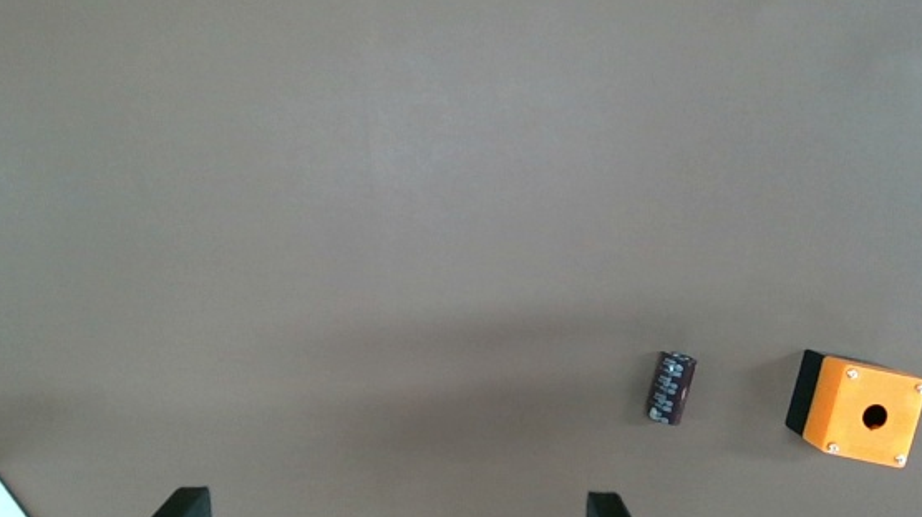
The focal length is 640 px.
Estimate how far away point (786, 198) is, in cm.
57.3
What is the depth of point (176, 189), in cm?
58.4
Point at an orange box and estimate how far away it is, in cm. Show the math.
Position in the image: (853, 408)
Edge pixels: (842, 455), (868, 364)
Apparent size = sqrt((868 - 842)^2 + (455 - 364)^2) = 95 px
Real size: about 8.0 cm
Depth = focal length * real size / apparent size = 640 * 8.0 / 95 = 53.9 cm
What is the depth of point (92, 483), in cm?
61.7
